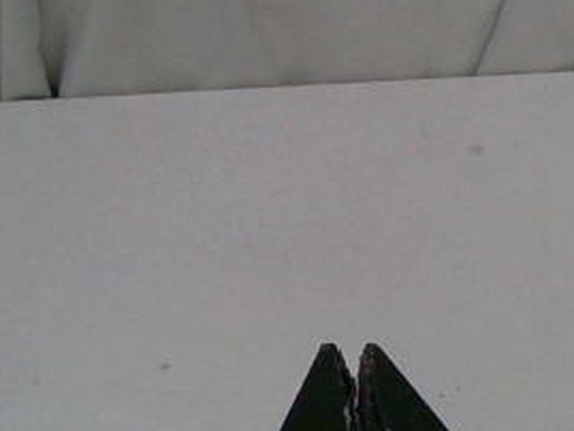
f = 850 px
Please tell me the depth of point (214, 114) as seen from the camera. 54.7 centimetres
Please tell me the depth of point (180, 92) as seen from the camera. 57.0 centimetres
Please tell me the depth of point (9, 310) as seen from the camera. 38.7 centimetres
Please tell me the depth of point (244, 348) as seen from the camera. 37.2 centimetres
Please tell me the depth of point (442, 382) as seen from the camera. 36.0 centimetres
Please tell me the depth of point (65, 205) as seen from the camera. 45.6 centimetres
